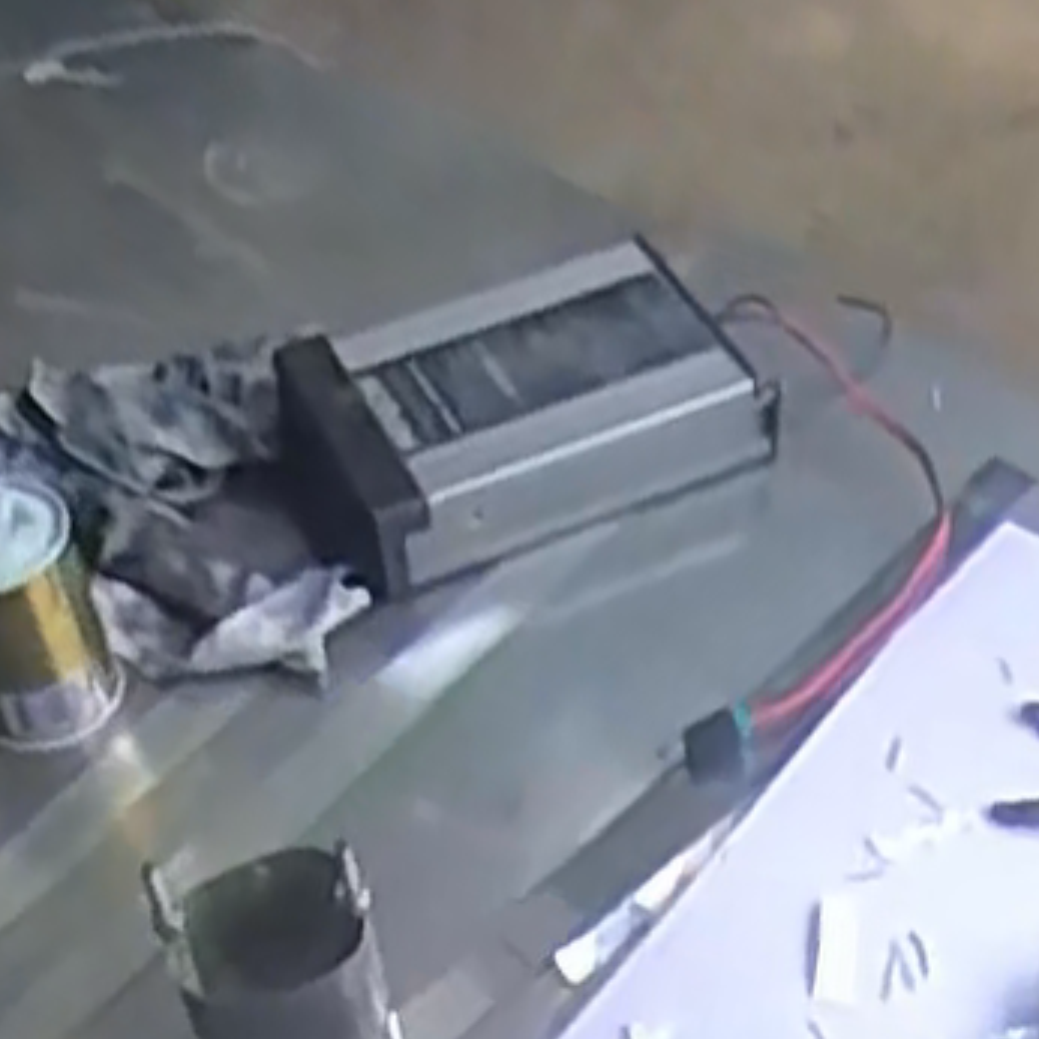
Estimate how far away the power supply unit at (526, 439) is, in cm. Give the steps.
Endpoints: (304, 531), (777, 382)
Real size ≈ 20.4 cm
Size in the image = √((777 − 304)² + (531 − 382)²) = 496 px
Focal length ≈ 1970 px
Distance = focal length × real size / size in the image = 1970 × 20.4 / 496 = 81.0 cm
